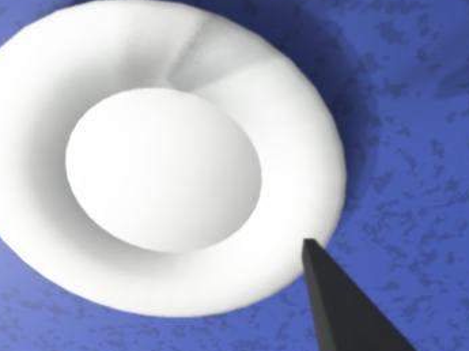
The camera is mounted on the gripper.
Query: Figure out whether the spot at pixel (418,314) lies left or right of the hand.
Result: Right.
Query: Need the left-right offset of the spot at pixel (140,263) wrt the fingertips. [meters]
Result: 0.024 meters left.
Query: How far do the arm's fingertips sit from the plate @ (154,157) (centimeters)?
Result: About 5.5 centimeters.
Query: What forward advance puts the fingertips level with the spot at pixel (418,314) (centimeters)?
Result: About 5.5 centimeters.
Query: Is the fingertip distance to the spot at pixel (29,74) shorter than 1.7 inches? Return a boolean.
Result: False
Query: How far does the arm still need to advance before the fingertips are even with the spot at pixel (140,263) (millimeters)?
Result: About 52 millimeters.
